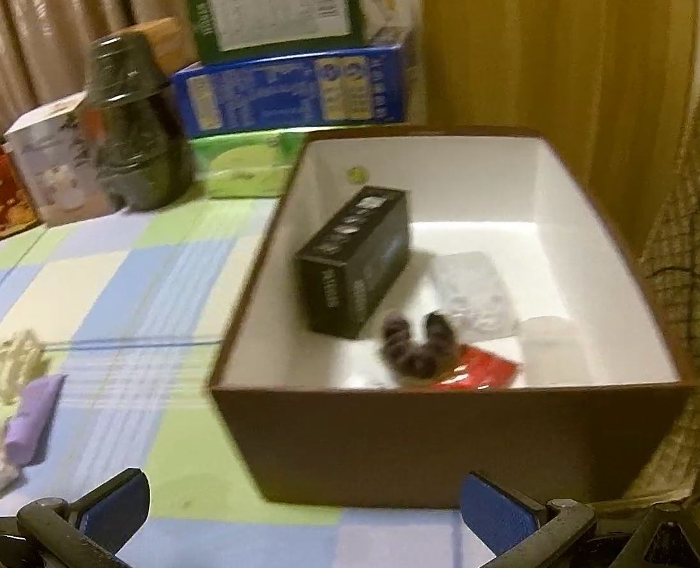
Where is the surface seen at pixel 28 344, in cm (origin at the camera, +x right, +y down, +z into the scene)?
(-33.3, 5.2, 41.5)

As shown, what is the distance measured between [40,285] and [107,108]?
0.24 metres

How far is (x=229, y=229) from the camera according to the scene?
568mm

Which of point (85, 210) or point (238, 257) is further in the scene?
point (85, 210)

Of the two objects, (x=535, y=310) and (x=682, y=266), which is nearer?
(x=535, y=310)

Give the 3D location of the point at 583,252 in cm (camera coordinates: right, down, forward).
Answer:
(19.1, -3.2, 35.9)

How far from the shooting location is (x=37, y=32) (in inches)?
48.31

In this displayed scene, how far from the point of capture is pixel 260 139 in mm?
564

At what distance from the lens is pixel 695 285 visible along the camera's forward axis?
617 mm

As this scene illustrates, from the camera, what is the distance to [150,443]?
1.079ft

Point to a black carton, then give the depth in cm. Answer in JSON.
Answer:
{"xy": [353, 266], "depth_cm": 35.9}

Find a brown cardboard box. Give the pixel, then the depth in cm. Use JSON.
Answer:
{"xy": [435, 434], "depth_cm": 21.9}

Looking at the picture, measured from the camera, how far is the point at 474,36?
64.7 cm

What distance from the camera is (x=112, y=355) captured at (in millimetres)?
413

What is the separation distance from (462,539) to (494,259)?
0.950 feet

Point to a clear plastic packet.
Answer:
[474, 295]

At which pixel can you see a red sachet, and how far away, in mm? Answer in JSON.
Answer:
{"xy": [482, 371], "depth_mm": 327}

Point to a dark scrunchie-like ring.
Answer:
(415,350)

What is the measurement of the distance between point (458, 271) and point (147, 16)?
144.1 cm

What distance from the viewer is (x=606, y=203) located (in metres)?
0.81

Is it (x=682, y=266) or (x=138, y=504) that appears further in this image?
(x=682, y=266)

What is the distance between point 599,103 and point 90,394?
84.3cm
